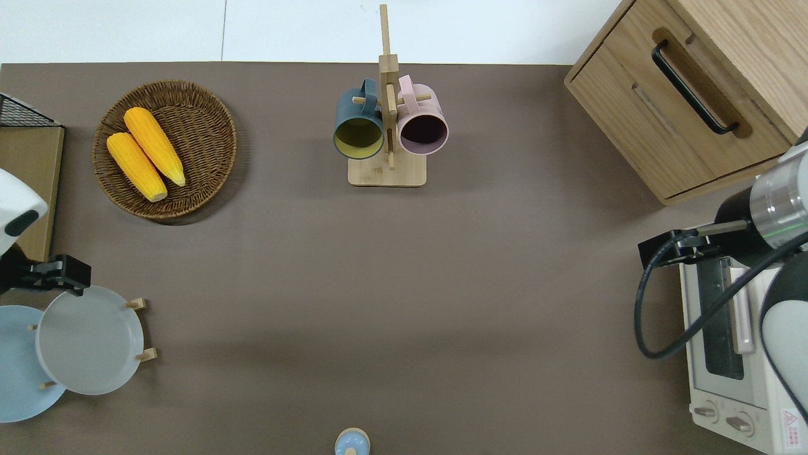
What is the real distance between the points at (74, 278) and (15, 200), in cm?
12.6
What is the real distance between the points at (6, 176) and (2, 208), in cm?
4.0
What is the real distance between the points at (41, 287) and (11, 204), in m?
0.14
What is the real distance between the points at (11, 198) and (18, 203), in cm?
0.8
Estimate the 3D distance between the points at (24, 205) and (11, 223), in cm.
2.1
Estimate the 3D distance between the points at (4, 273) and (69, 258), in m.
0.07
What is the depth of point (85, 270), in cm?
54.8
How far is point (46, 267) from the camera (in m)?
0.50
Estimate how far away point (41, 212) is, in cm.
44.5
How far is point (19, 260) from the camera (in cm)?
46.7
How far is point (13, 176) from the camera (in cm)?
44.1
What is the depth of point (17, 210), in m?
0.42
